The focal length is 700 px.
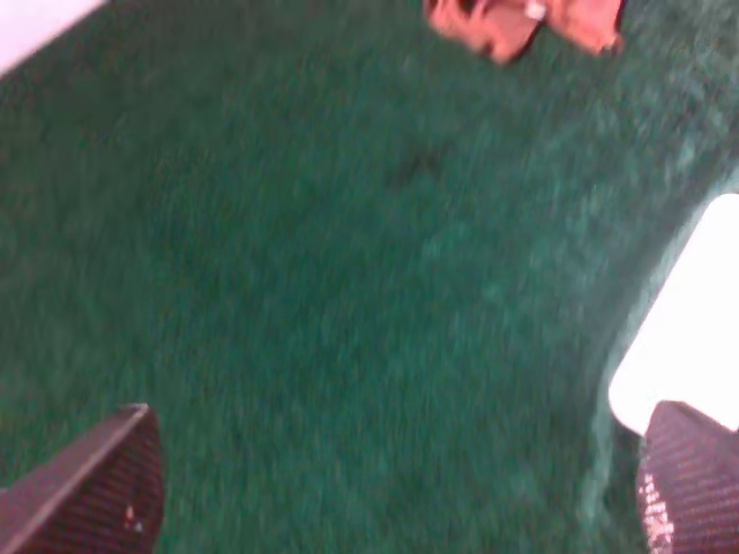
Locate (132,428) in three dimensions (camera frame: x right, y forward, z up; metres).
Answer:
(-0.034, 0.100, -0.022)

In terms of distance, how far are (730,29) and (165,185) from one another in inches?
13.95

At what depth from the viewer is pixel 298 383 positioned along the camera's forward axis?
406 millimetres

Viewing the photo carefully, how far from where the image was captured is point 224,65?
1.491 feet

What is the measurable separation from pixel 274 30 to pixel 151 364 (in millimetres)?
224

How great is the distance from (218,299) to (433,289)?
0.423ft

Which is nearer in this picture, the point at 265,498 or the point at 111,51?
the point at 265,498

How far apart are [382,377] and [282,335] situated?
0.212 ft

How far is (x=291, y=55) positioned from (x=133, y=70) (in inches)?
4.13

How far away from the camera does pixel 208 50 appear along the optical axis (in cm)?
45.8

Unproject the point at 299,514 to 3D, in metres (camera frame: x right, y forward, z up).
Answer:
(-0.038, 0.391, -0.134)

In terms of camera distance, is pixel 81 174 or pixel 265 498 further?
pixel 81 174

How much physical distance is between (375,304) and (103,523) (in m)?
0.322

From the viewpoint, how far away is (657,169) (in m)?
0.408

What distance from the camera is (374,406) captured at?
1.306 feet

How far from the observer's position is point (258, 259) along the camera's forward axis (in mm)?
425

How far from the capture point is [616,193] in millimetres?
408

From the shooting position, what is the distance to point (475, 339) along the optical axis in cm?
39.9

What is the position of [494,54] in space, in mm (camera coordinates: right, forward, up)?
(76, 429, 132)

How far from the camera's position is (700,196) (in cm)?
40.2
